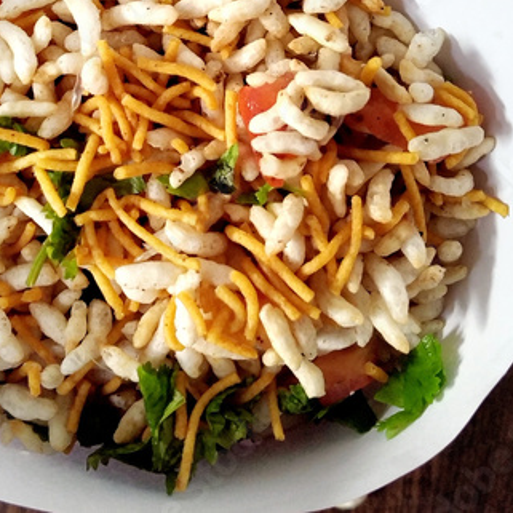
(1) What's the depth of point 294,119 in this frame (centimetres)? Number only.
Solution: 27.0
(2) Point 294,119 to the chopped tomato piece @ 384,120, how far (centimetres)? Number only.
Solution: 2.5
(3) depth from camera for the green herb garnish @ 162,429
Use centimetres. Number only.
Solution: 28.9
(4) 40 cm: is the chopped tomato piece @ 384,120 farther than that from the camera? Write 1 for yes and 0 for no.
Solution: 0
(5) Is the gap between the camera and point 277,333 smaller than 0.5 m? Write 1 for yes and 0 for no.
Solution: 1
